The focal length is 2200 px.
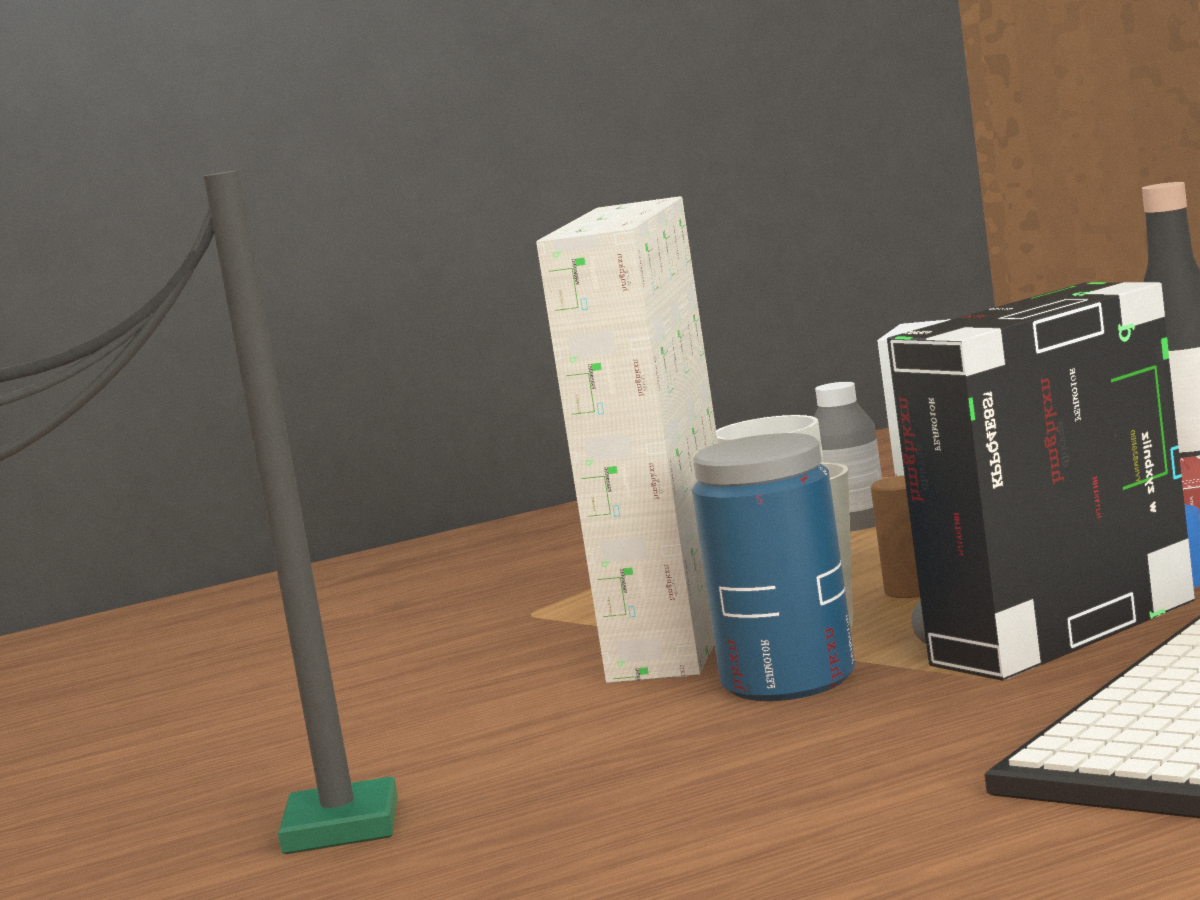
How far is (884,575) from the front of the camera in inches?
58.34

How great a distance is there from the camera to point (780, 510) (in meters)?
1.271

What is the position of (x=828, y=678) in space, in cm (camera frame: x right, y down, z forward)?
(13.5, 13.5, 129.6)

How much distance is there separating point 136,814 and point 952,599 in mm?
492

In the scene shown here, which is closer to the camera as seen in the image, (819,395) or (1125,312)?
(1125,312)

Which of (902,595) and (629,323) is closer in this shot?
(629,323)

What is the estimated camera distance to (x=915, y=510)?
1.297m

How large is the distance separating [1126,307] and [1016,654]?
0.720 ft

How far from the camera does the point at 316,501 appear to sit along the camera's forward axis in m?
1.873

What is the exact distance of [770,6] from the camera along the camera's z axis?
197.5 cm

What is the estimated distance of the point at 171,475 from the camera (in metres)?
1.824

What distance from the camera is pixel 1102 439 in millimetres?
1306

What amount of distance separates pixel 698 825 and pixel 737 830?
0.079 ft

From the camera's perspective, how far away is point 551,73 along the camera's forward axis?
1905 millimetres

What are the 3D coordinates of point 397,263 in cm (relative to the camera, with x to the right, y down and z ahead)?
(-17.3, -15.9, 187.4)

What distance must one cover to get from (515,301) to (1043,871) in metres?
1.013

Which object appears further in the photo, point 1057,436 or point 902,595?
point 902,595
